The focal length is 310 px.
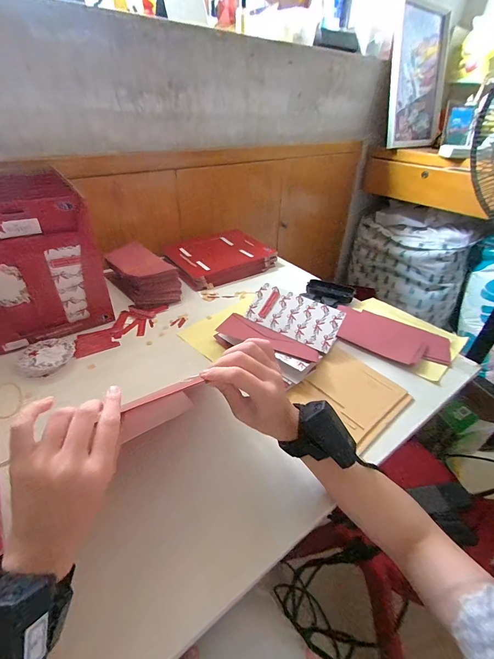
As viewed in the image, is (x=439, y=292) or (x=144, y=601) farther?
(x=439, y=292)

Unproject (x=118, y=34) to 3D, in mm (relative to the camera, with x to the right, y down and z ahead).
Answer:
(-260, -595, 622)

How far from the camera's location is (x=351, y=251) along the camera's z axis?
1.521m

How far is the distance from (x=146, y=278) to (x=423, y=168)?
1106mm

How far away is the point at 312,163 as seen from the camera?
1138 mm

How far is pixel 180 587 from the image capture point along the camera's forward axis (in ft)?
1.031

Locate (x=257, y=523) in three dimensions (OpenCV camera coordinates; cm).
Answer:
(1.3, 22.7, 36.0)

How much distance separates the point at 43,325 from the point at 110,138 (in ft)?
1.502

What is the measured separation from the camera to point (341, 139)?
45.48 inches

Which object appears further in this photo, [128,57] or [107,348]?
[128,57]

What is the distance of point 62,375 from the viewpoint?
19.85 inches

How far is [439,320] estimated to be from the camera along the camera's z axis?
141.8 cm

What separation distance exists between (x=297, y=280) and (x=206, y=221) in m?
0.374

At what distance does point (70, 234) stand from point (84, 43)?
1.348 feet

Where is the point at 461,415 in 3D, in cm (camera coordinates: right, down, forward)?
(48.3, 19.5, 69.4)

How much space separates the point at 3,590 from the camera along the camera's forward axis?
183 millimetres

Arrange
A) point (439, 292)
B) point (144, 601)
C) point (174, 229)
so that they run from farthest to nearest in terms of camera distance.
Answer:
point (439, 292) → point (174, 229) → point (144, 601)

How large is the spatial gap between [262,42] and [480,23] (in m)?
1.078

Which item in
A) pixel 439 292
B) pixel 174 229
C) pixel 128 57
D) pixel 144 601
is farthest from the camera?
pixel 439 292

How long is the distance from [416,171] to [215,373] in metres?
1.279

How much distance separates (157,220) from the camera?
2.779ft

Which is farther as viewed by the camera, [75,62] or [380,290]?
[380,290]

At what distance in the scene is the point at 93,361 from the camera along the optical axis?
538mm
